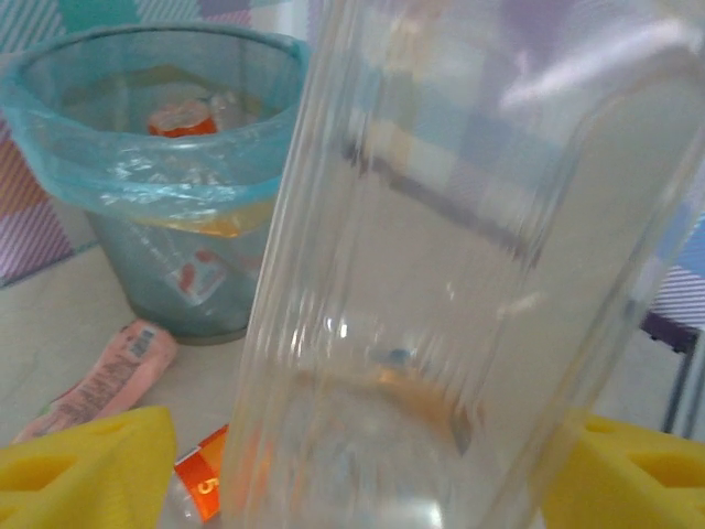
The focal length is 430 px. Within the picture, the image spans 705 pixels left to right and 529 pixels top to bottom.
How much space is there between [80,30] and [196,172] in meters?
0.33

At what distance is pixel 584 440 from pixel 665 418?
576 millimetres

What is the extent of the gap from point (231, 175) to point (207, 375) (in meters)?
0.26

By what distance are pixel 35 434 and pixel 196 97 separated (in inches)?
15.47

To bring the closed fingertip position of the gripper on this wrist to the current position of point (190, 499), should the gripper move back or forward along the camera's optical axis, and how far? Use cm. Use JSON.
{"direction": "forward", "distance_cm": 25.2}

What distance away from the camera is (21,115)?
31.1cm

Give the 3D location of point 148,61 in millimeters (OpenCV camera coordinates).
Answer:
(-223, -230, 483)

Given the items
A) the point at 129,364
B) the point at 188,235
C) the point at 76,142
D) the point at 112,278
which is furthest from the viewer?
the point at 112,278

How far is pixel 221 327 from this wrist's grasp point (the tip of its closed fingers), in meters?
0.44

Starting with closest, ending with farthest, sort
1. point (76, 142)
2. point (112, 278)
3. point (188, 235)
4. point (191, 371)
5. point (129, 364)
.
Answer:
1. point (76, 142)
2. point (188, 235)
3. point (129, 364)
4. point (191, 371)
5. point (112, 278)

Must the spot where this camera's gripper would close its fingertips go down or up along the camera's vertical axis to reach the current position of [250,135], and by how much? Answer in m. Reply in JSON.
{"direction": "up", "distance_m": 0.134}

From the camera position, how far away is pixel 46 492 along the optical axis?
59 millimetres

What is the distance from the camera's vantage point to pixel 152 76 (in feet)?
1.62

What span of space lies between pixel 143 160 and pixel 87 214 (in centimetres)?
15.5

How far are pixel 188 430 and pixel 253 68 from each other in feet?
1.32

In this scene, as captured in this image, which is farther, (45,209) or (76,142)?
(45,209)

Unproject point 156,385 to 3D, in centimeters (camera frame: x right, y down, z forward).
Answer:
(-20.8, 13.1, 47.3)

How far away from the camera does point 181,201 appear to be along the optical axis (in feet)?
1.03

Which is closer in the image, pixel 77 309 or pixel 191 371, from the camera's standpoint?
pixel 191 371

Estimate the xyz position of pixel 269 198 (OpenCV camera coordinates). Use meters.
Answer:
(-0.065, -0.057, 0.369)

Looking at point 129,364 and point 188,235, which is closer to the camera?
point 188,235

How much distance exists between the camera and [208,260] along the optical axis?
0.41 meters

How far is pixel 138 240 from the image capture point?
15.21 inches

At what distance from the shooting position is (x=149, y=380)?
434mm

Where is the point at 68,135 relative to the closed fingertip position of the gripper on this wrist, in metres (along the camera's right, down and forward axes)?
(-0.195, -0.127, 0.207)

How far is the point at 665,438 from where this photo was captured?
73 mm

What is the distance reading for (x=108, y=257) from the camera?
44.5 cm
